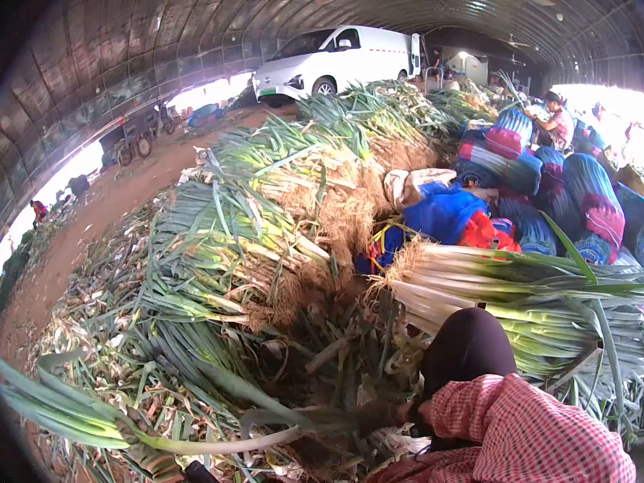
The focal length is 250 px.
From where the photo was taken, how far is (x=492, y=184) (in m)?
1.270

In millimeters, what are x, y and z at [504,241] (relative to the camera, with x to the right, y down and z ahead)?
(791, -6, 866)

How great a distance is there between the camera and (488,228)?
81.9 centimetres

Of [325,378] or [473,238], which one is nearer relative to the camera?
[325,378]

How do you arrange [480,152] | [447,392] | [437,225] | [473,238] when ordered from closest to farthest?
[447,392] < [473,238] < [437,225] < [480,152]

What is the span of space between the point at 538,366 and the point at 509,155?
124.7 cm

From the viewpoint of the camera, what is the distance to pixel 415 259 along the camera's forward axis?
735 millimetres

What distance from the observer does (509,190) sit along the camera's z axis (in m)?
1.216

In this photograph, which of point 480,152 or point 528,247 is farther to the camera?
point 480,152

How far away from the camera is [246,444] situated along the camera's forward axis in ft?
1.126

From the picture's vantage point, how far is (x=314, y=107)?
1466mm

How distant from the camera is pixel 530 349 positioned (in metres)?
0.413

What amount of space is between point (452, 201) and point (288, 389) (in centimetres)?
101.8

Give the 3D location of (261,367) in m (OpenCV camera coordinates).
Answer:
(-0.226, 0.446, 0.786)

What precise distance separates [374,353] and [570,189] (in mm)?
1261

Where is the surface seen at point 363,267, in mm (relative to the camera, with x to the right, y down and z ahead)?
(196, 124, 1172)

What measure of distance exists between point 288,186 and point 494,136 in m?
1.204

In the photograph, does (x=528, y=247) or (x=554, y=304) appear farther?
(x=528, y=247)

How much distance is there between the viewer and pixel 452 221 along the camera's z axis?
93.7 cm

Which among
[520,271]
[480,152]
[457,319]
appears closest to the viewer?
[457,319]

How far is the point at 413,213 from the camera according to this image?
1113 mm

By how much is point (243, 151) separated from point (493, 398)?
123.8 centimetres

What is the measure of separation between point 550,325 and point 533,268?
177 millimetres
